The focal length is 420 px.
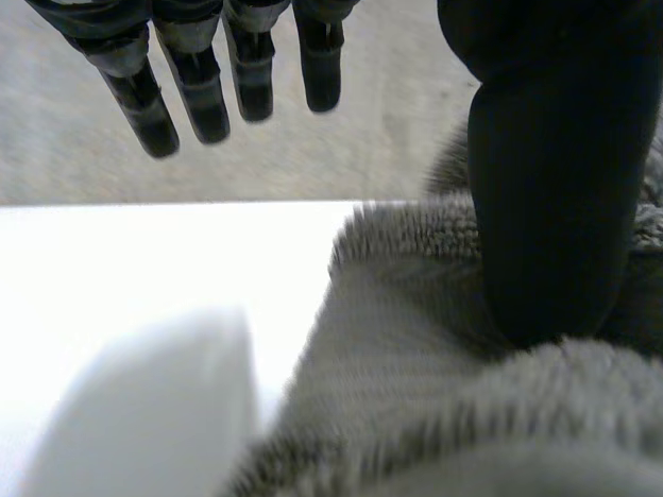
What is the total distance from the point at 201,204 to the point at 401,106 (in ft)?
1.00

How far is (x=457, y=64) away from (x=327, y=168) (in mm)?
232

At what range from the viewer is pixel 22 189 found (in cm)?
50.8

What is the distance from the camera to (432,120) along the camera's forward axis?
1.972 feet

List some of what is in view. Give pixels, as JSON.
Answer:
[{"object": "towel", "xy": [417, 417]}]

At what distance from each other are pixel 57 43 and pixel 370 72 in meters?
0.37

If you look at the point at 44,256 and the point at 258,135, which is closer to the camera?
the point at 44,256

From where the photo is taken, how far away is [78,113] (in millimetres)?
493

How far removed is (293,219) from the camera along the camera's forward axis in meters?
0.52

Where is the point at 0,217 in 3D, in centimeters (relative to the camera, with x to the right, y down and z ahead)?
(-37.5, -3.5, 46.9)

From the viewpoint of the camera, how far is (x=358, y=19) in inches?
20.86

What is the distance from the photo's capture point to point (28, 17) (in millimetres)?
452

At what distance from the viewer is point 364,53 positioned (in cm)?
54.7

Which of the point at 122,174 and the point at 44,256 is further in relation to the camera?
the point at 122,174

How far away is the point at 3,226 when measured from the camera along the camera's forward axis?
44.3cm

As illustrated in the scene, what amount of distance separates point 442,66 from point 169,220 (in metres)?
0.42

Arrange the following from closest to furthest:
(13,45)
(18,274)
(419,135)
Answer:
(18,274), (13,45), (419,135)

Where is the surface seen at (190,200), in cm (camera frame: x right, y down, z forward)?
(-18.9, -6.5, 55.9)
